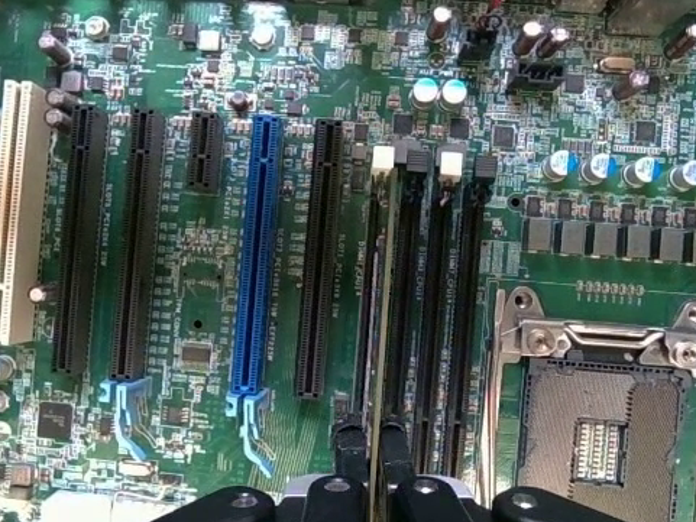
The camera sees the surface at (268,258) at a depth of 18.6 cm.
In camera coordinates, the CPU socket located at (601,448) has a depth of 18.4 cm.
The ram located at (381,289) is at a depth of 18.7 cm.
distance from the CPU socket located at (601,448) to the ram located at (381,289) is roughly 8.8 cm
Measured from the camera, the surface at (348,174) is 19.2 cm away.
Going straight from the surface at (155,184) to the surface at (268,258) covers 4.6 cm.
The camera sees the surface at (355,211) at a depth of 19.1 cm.
